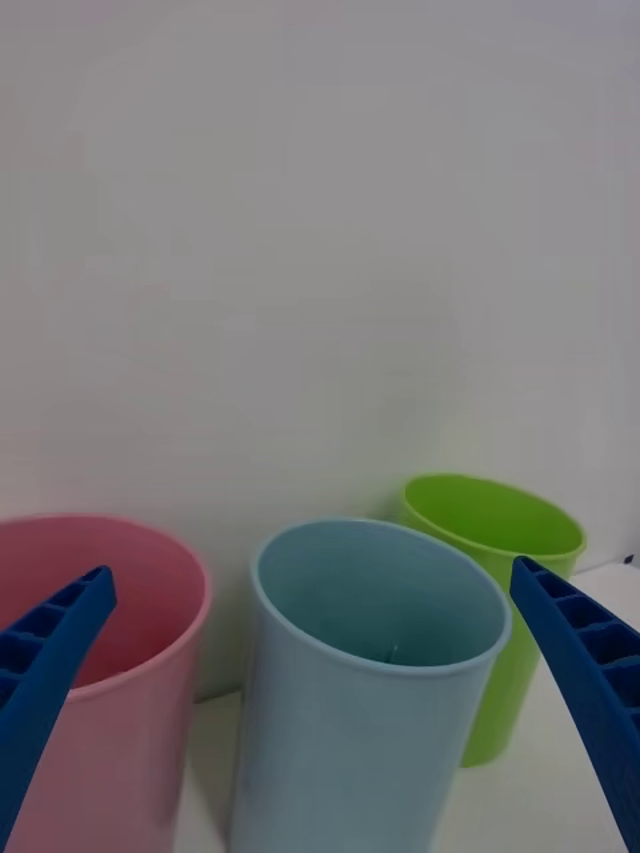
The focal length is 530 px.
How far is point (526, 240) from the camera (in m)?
0.51
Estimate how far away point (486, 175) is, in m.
0.46
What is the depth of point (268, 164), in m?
0.36
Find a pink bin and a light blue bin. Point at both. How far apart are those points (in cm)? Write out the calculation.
Pink bin: at (120, 693), depth: about 23.3 cm
Light blue bin: at (360, 721), depth: about 27.3 cm
Gap across the image: about 11.6 cm
Depth gap = 27.3 - 23.3 = 4.0 cm
Distance = sqrt(gap across the image^2 + depth gap^2) = sqrt(11.6^2 + 4.0^2) = 12.3 cm
